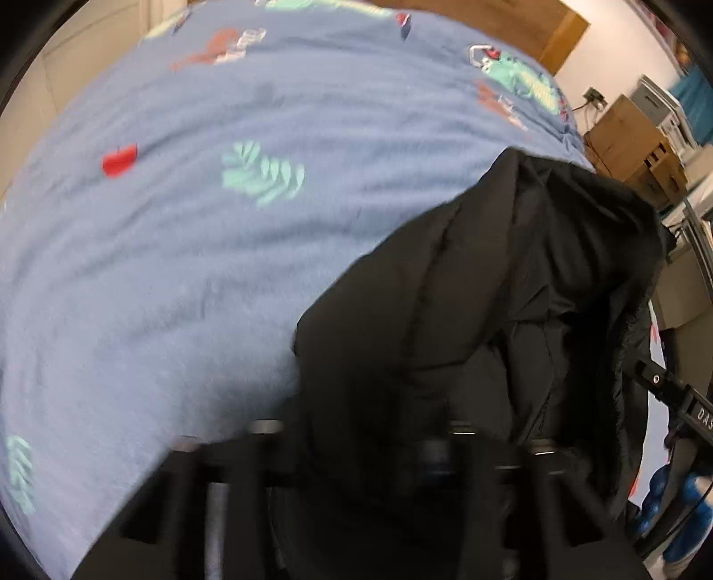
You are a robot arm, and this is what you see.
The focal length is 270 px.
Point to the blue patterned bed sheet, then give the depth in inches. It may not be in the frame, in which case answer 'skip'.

(178, 267), 6 inches

